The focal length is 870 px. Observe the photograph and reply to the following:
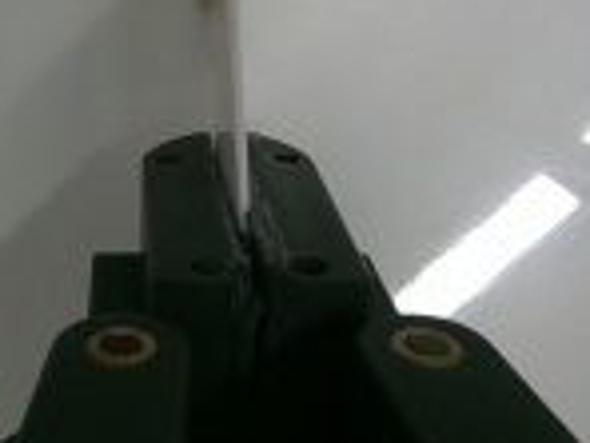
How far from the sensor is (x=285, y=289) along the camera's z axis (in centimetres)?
8.4

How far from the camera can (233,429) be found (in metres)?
0.09

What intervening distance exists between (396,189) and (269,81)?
0.03m

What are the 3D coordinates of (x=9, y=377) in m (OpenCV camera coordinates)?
(-0.059, 0.032, 0.174)

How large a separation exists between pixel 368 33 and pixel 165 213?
0.10 m

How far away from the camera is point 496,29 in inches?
7.26

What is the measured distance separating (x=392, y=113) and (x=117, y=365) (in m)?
0.12

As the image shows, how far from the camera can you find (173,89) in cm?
17.6

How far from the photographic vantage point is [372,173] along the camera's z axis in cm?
18.1

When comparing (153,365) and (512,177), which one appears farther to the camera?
(512,177)

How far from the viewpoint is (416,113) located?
0.18 meters

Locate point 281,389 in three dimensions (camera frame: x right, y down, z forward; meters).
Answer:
(-0.002, 0.016, 0.086)

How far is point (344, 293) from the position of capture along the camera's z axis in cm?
8.4

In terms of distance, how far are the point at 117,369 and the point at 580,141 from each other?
5.47 inches

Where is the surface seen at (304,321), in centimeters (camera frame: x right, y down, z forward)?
(0.1, 0.9, 8.4)

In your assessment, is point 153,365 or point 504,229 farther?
point 504,229

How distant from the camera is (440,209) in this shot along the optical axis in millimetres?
184

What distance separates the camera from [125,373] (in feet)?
0.23

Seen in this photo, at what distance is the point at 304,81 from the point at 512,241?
5.3 centimetres

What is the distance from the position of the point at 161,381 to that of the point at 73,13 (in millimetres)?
121
